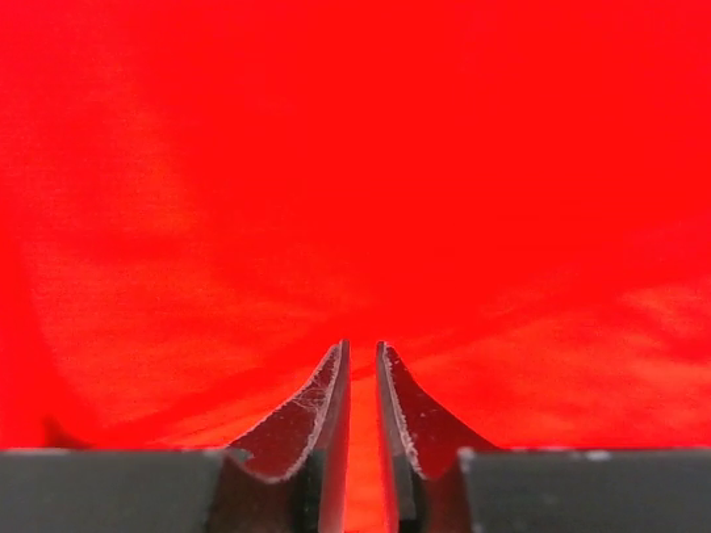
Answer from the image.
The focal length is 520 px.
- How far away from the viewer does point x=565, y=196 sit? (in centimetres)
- approximately 19.0 cm
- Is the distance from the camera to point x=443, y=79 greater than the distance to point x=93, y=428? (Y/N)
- N
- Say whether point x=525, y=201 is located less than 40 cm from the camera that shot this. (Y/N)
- Y
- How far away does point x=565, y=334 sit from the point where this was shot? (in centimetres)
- approximately 20.3 cm
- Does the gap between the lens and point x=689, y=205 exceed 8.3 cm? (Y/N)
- Y
